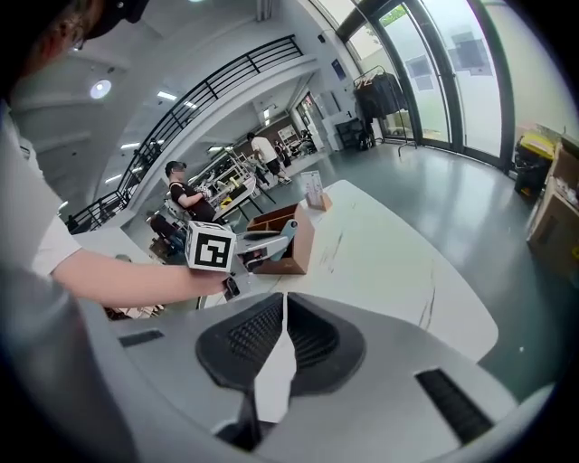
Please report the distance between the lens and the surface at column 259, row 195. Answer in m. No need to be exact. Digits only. 4.2
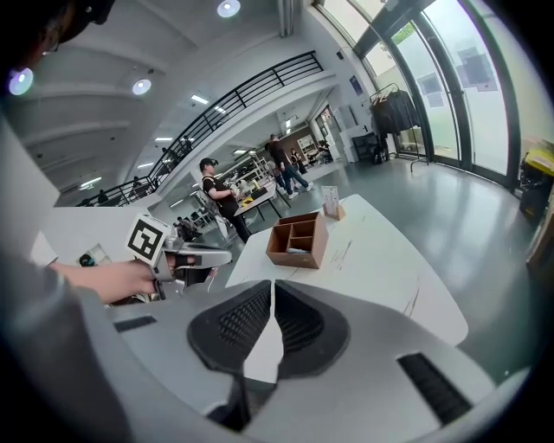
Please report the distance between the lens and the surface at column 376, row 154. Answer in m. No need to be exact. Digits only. 2.4
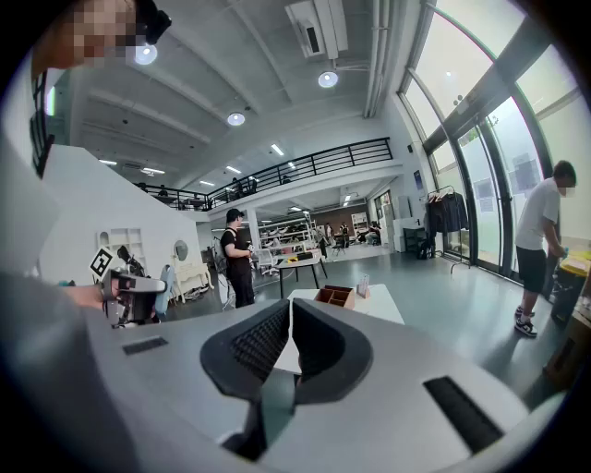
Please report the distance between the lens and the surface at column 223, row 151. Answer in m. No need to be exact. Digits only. 5.2
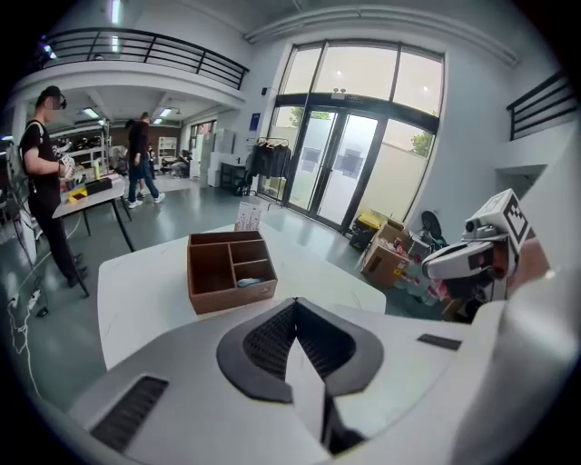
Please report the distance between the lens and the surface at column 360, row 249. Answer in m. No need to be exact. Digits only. 2.4
